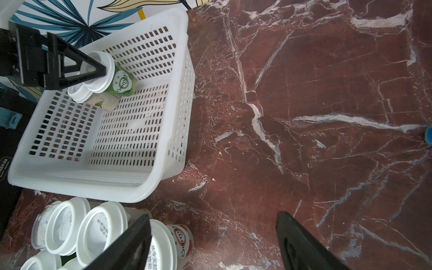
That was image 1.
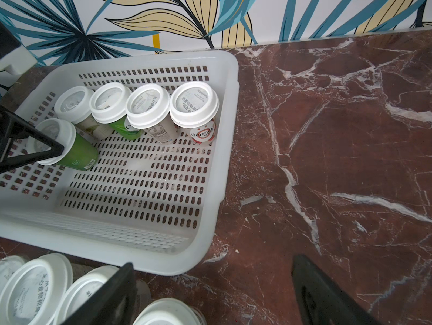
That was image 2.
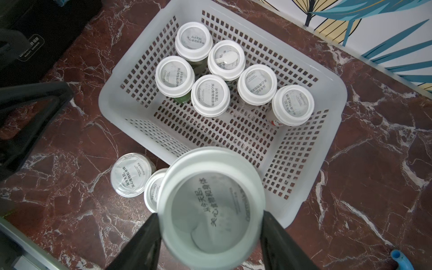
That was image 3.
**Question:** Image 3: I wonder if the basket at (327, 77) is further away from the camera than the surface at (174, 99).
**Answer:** No.

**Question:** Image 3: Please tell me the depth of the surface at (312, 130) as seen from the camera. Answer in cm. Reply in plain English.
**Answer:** The camera is separated from the surface at (312, 130) by 26.7 centimeters.

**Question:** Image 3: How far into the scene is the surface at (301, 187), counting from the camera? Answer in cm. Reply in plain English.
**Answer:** Relative to the camera, the surface at (301, 187) sits at a depth of 22.8 centimeters.

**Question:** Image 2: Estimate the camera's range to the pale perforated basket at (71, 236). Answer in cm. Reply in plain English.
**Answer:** From the lens, the pale perforated basket at (71, 236) is about 17.7 centimeters away.

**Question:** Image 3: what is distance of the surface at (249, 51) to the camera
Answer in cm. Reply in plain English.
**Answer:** The surface at (249, 51) appears at a camera distance of 30.1 centimeters.

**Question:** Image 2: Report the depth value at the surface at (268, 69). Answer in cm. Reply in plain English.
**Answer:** The distance between the lens and the surface at (268, 69) is 37.6 centimeters.

